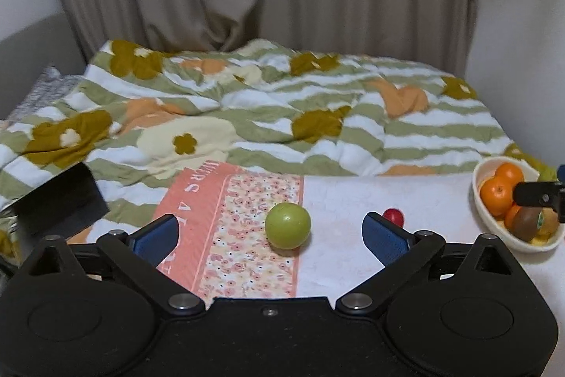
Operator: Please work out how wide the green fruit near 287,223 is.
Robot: The green fruit near 287,223: about 5.2 centimeters.
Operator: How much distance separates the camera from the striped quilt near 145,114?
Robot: Roughly 88.5 centimeters.
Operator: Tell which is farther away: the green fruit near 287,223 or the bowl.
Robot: My answer is the bowl.
